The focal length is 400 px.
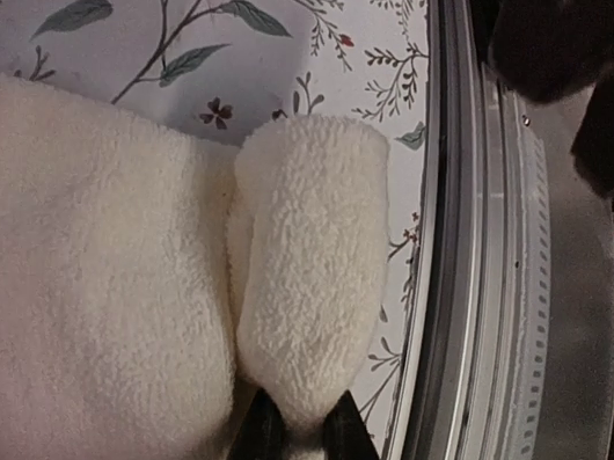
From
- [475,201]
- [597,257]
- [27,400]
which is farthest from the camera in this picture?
[597,257]

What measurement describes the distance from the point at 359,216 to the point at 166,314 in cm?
4.8

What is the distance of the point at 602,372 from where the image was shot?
393 millimetres

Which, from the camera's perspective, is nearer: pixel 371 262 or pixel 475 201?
pixel 371 262

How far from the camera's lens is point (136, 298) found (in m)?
0.081

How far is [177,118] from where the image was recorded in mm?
110

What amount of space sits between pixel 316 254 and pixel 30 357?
67 millimetres

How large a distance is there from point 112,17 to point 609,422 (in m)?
0.720

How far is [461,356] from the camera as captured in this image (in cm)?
18.3

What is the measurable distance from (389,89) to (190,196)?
0.121 m

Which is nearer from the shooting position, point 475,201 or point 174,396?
point 174,396

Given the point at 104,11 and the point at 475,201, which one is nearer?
the point at 104,11

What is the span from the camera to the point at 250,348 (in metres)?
0.082

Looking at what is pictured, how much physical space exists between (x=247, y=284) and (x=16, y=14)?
0.333 feet

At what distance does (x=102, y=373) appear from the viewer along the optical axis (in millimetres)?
74

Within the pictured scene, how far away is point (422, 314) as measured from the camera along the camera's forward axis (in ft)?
0.546

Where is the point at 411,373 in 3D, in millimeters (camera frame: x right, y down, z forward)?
(45, 62, 158)

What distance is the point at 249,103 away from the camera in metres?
0.126

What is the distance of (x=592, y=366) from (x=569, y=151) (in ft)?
0.813

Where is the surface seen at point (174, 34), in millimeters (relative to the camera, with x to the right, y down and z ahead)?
(-43, -63, 112)

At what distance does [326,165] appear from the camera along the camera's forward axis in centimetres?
8.4

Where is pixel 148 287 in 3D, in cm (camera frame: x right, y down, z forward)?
(-3.5, 1.3, 8.3)

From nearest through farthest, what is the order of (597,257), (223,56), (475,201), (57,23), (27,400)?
1. (27,400)
2. (57,23)
3. (223,56)
4. (475,201)
5. (597,257)
